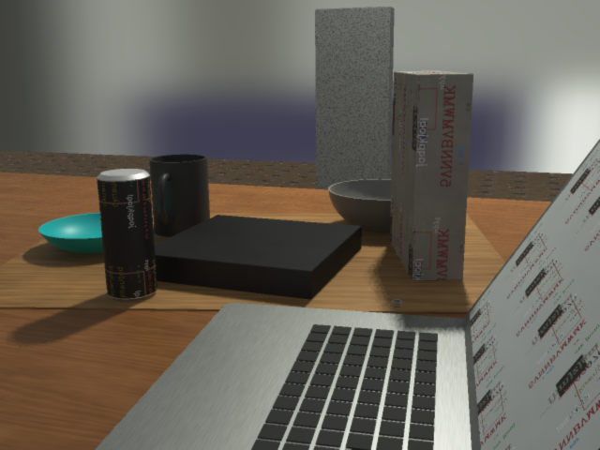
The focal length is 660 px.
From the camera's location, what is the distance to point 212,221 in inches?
35.19

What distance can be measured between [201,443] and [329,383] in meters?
0.113

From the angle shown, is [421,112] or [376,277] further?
[376,277]

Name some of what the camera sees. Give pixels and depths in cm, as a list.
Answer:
- box [430,172]: 71.3 cm
- can [127,233]: 67.0 cm
- mug [179,192]: 92.2 cm

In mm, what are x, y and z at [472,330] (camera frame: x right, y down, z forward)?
(147, 90, 560)

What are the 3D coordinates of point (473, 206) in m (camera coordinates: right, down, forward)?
(0.296, -0.031, 1.116)

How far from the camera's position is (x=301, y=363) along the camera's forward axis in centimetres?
52.3

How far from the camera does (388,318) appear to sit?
613 mm

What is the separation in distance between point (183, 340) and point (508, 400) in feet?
1.009

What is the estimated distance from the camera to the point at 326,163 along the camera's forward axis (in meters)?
2.447

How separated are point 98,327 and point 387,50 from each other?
185.9 centimetres

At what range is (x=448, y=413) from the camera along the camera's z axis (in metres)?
0.448

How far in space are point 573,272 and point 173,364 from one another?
307mm

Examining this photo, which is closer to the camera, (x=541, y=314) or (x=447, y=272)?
(x=541, y=314)

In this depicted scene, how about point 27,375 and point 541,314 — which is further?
point 27,375

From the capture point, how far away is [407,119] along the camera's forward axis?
756 mm

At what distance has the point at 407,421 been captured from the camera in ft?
1.442

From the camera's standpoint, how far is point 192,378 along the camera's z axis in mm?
503
